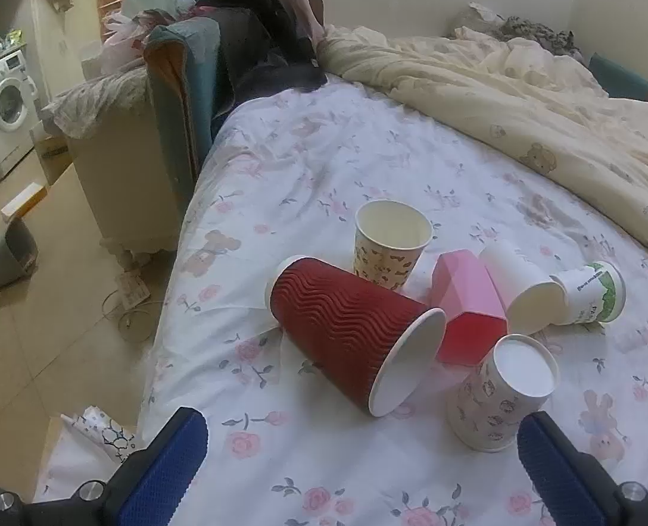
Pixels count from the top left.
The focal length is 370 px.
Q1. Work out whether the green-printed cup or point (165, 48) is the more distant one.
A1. Point (165, 48)

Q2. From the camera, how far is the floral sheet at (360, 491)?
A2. 20.2 cm

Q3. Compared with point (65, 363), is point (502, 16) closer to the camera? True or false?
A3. False

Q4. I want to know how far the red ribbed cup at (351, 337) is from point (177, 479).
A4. 15.6 cm

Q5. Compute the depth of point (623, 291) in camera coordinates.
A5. 28.0 cm

